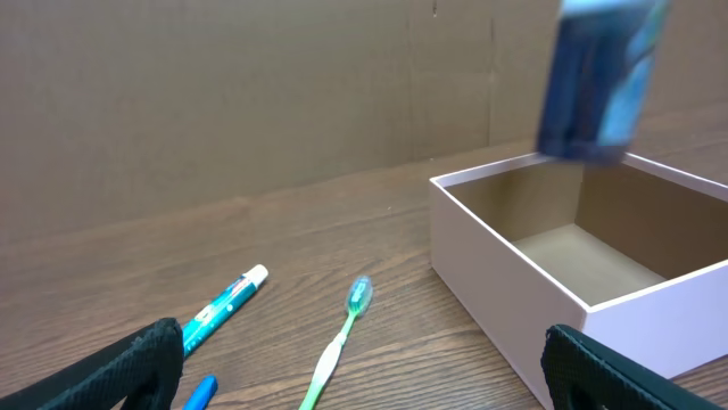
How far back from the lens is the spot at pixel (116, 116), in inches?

19.9 in

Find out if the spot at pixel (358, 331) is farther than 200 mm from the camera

yes

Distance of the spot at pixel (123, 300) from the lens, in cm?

39.9 cm

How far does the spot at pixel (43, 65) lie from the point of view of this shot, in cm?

45.9 cm

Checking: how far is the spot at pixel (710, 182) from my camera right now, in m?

0.282 m

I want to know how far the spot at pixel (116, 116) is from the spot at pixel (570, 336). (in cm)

59.4 cm

